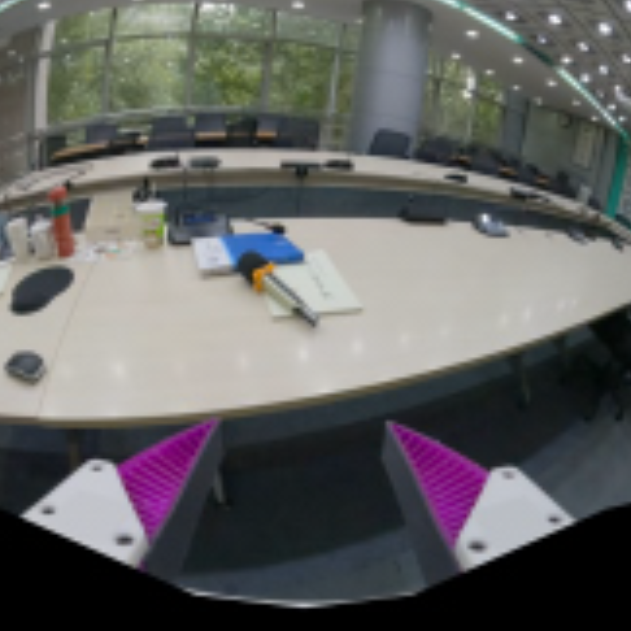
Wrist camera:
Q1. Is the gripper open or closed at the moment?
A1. The gripper is open.

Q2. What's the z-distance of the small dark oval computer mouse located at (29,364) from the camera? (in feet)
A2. 1.5 feet.

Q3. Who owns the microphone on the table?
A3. I can't tell from the photo who owns the microphone.

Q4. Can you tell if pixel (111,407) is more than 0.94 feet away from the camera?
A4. Yes.

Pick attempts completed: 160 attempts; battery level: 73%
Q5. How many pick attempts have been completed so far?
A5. 160 attempts have been completed.

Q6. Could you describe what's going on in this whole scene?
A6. A gripper with magenta ribbed fingers faces a long, pale conference table in a room with big windows, a grey column and many dark chairs. On the table are a microphone resting on some papers, a blue item beside it, a mouse and a few containers. Trees are visible through the windows.

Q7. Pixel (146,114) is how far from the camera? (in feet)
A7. 13.9 feet.

